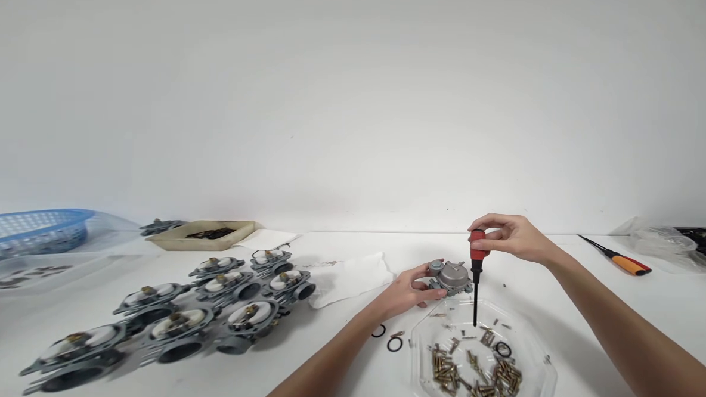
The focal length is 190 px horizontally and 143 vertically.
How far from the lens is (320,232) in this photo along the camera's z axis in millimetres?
711

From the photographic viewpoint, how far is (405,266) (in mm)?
450

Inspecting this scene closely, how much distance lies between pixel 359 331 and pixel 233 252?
19.94 inches

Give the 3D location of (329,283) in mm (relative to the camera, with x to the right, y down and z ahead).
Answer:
(-45, 240, 456)

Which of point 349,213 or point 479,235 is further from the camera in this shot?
point 349,213

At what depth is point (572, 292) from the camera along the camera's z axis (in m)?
0.157

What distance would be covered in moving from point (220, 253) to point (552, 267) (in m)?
0.782

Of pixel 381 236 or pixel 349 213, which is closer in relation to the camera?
pixel 381 236

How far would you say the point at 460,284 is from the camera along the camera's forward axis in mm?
287

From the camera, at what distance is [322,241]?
0.650 m

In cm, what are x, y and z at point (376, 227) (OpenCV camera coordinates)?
(7.2, 12.8, 65.0)

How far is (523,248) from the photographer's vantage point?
0.618ft

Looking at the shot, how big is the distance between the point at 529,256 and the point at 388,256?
35.8 cm

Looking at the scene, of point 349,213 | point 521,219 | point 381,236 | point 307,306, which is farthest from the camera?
point 349,213

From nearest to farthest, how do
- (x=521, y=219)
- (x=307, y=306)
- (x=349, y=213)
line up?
(x=521, y=219)
(x=307, y=306)
(x=349, y=213)

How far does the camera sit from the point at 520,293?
11.27 inches

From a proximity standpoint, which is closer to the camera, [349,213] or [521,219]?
[521,219]

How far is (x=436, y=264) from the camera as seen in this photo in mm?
322

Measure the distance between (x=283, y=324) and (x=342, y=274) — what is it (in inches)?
5.19

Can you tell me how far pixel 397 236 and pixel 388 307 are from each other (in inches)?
11.73

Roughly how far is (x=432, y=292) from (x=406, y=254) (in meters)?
0.194

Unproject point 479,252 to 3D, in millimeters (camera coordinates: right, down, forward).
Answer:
(175, 108, 233)

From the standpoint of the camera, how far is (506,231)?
238mm
